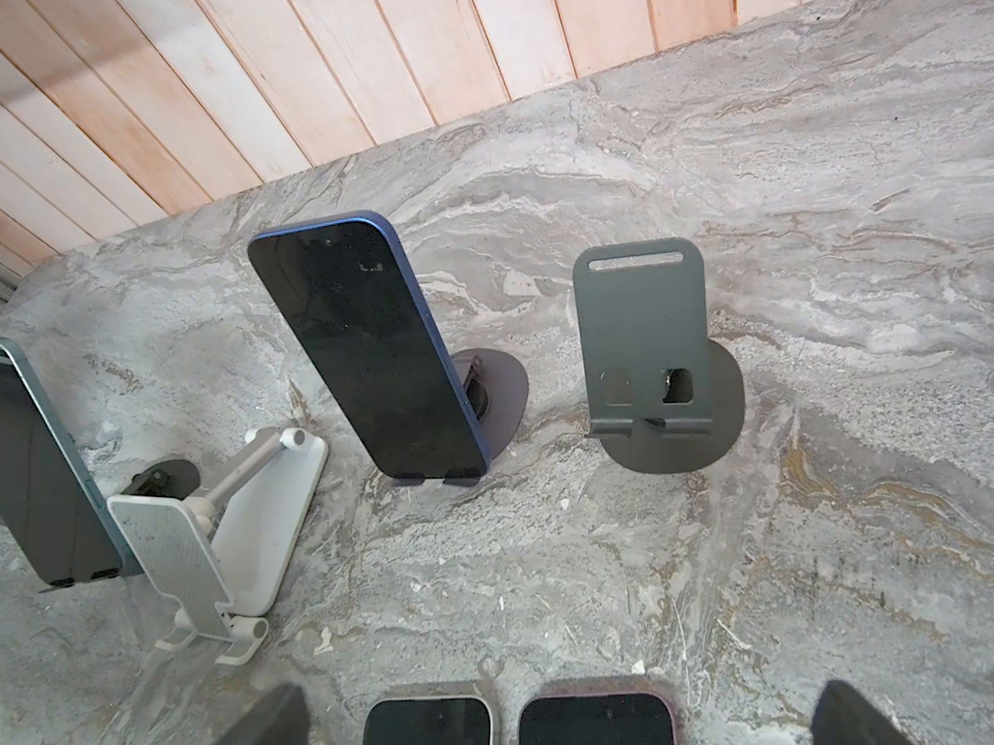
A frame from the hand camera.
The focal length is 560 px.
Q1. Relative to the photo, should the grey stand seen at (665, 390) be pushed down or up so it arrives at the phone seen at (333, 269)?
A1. up

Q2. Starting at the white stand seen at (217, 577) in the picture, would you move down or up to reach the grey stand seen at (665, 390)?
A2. up

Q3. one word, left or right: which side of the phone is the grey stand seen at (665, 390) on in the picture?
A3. right

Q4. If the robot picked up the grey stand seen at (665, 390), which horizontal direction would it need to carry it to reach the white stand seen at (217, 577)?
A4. left

